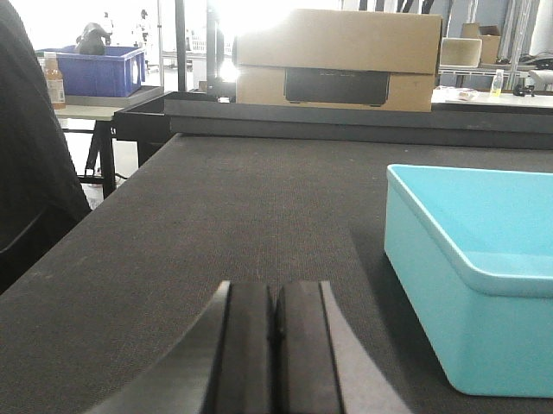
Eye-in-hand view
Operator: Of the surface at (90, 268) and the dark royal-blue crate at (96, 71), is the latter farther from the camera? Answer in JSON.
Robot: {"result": true}
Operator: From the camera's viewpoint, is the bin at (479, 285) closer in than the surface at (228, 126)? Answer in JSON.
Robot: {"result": true}
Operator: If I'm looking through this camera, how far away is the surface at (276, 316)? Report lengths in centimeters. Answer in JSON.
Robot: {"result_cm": 9.6}
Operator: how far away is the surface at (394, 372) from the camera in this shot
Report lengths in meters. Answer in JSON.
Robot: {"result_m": 0.310}
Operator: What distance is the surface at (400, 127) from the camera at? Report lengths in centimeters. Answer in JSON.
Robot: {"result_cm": 95.6}
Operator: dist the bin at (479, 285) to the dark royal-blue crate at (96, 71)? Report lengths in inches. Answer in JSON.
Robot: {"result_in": 58.1}
